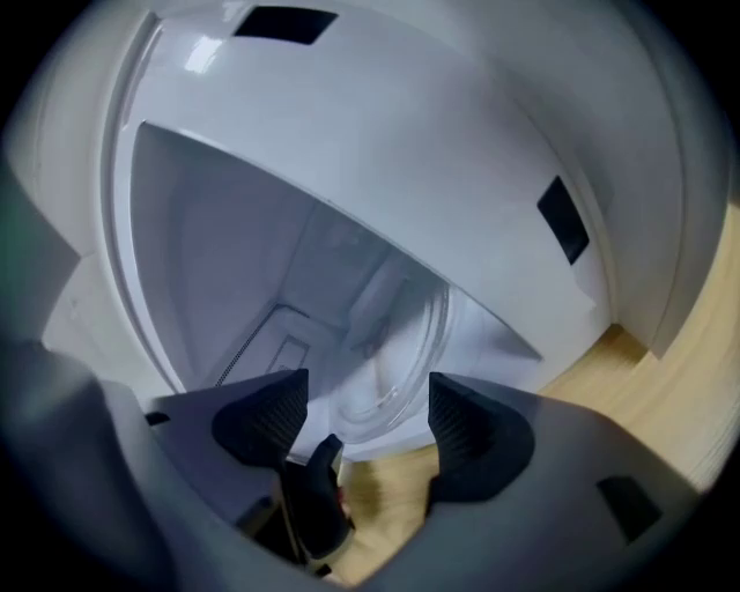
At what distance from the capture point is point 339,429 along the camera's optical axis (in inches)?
7.46

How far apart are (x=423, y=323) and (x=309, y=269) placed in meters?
0.26

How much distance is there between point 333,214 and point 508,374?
0.985ft

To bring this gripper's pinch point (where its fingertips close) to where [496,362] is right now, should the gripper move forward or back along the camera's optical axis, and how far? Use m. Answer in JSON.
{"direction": "back", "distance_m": 0.029}

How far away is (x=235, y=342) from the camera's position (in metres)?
0.23

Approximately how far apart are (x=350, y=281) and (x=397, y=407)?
26.2cm

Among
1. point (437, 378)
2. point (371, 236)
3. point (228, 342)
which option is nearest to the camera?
point (437, 378)

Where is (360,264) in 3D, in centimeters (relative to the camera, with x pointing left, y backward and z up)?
(1.8, -33.4, 5.2)

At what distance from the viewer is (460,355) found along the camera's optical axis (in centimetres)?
10.1

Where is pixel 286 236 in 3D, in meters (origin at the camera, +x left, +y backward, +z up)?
(0.139, -0.269, 0.091)

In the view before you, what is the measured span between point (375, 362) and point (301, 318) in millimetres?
242

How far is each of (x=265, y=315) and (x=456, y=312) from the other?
335 millimetres

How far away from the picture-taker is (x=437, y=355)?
11.9cm

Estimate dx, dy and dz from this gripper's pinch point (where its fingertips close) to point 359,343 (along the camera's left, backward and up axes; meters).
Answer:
(0.010, -0.173, -0.034)

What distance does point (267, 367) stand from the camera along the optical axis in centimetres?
26.9

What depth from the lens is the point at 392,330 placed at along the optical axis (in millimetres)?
203

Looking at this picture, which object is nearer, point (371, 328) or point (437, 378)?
point (437, 378)

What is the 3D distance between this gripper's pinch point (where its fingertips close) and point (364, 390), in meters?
0.11

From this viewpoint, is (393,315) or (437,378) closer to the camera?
(437,378)

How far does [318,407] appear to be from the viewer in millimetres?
253

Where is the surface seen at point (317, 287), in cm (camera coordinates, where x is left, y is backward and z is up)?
(11.0, -36.1, 0.8)

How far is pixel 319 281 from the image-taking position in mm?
354

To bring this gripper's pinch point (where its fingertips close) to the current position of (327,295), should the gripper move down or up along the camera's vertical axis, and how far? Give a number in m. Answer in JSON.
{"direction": "up", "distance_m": 0.043}

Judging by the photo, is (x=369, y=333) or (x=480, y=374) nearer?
(x=480, y=374)

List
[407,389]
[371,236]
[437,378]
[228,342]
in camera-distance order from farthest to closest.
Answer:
[371,236]
[228,342]
[407,389]
[437,378]

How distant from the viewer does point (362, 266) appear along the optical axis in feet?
1.10

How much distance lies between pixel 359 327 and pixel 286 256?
0.617ft
